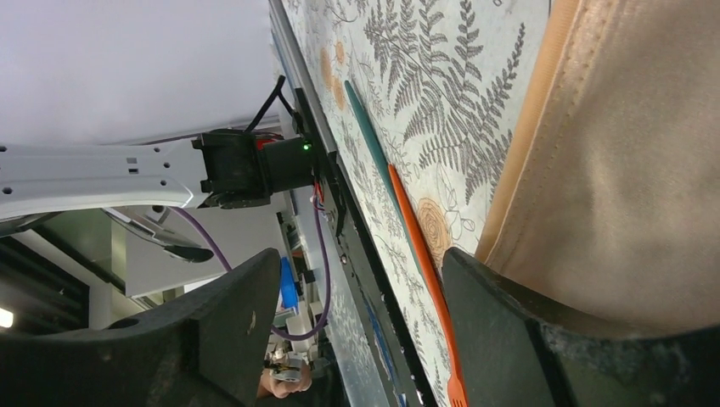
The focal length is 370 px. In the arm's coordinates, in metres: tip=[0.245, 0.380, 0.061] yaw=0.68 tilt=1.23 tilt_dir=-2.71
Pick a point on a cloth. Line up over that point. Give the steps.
Cloth: at (433, 57)
Spot straight below the gripper: (478, 222)
Offset right in the image ≈ -0.052 m
Offset up in the image ≈ 0.059 m
Image right, in the arm's axes = (cos(yaw), sin(yaw)) = (cos(0.68), sin(0.68)) = (0.778, 0.629)
Image up, in the arm's axes = (-sin(yaw), cos(yaw)) = (-0.629, 0.778)
Move = offset right × image right + offset up × image up = -0.052 × (0.778, 0.629) + 0.059 × (-0.629, 0.778) = (-0.078, 0.013) m
New position = tip + move = (0.245, 0.380) + (-0.078, 0.013) = (0.167, 0.393) m
Length of the move = √((-0.078)² + 0.013²) = 0.079 m
Already lined up (within 0.02 m)? 0.079 ≥ 0.02, so no
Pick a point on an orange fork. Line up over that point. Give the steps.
Orange fork: at (408, 214)
Spot straight below the gripper: (478, 222)
Offset right in the image ≈ -0.060 m
Offset up in the image ≈ -0.038 m (measured parallel to the ground, though from here the point appears above the landing spot)
Image right, in the arm's axes = (cos(yaw), sin(yaw)) = (cos(0.68), sin(0.68)) = (0.778, 0.629)
Image up, in the arm's axes = (-sin(yaw), cos(yaw)) = (-0.629, 0.778)
Move = offset right × image right + offset up × image up = -0.060 × (0.778, 0.629) + (-0.038) × (-0.629, 0.778) = (-0.023, -0.067) m
New position = tip + move = (0.245, 0.380) + (-0.023, -0.067) = (0.222, 0.313) m
Length of the move = √((-0.023)² + (-0.067)²) = 0.071 m
Already lined up (within 0.02 m)? 0.071 ≥ 0.02, so no
